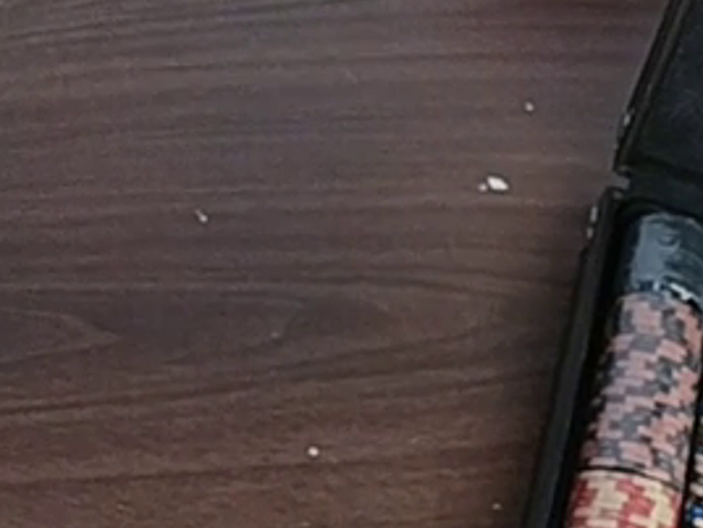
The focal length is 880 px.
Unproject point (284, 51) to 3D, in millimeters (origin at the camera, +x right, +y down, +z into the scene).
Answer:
(-33, -101, 415)

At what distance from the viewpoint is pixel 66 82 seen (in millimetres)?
403

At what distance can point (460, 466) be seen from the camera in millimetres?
323

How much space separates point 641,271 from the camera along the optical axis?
1.046 ft

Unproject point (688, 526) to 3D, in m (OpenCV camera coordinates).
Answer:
(0.116, 0.092, 0.282)

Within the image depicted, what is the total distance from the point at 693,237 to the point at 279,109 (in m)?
0.190

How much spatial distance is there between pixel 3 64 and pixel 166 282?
152mm

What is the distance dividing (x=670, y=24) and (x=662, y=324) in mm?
111

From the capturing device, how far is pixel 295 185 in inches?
14.90

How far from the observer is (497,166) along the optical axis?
0.387m

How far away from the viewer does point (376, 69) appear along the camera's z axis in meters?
0.410

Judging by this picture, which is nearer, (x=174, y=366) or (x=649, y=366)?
(x=649, y=366)

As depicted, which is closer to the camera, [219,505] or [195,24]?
[219,505]

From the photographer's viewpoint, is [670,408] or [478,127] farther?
[478,127]

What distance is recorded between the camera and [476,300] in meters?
0.355

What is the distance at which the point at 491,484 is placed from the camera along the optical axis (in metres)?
0.319

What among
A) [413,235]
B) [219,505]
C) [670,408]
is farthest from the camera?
[413,235]

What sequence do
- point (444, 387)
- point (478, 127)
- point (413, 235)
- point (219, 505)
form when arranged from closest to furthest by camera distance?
1. point (219, 505)
2. point (444, 387)
3. point (413, 235)
4. point (478, 127)

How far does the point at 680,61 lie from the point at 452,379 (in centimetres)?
15.2

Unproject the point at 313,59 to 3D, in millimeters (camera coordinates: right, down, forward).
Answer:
(-19, -97, 413)

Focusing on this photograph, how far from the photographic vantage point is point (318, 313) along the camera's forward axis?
350 millimetres

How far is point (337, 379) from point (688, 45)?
0.185m

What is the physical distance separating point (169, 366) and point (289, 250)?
2.70 inches
